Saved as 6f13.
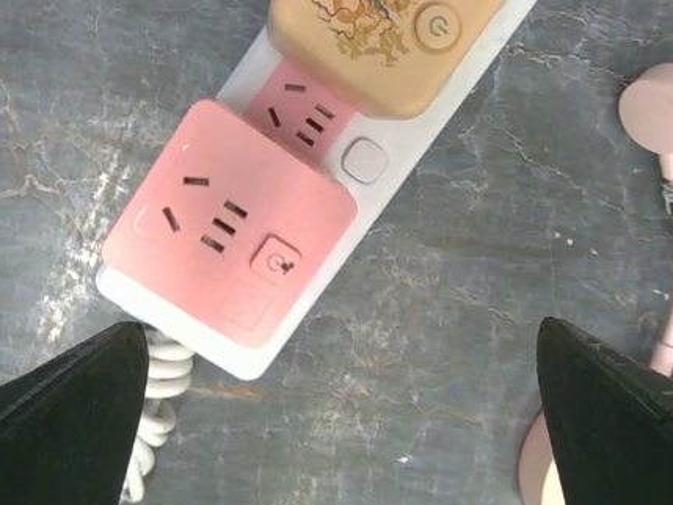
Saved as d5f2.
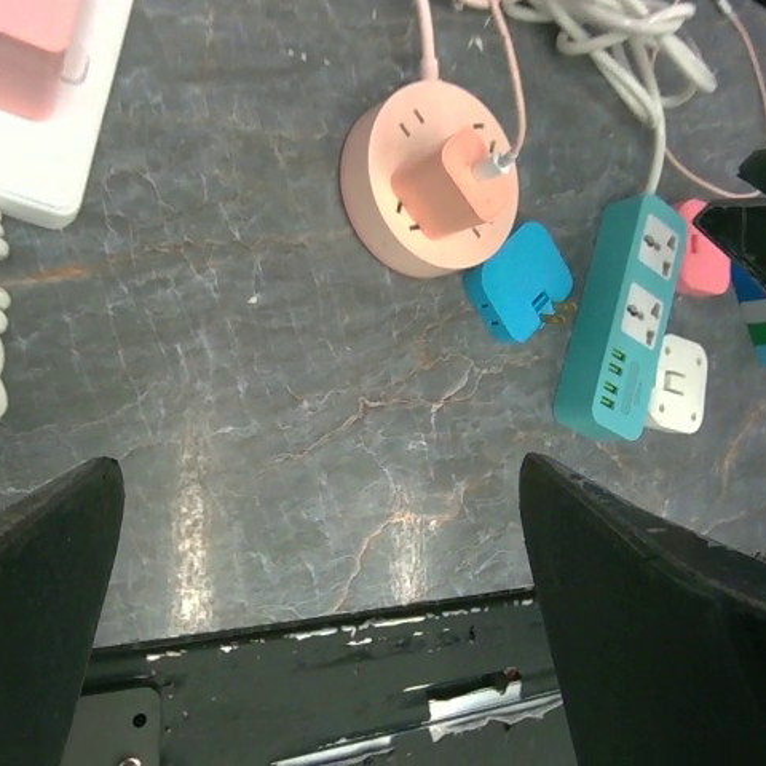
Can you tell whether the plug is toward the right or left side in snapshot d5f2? Right.
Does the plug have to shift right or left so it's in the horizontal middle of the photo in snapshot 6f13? Right.
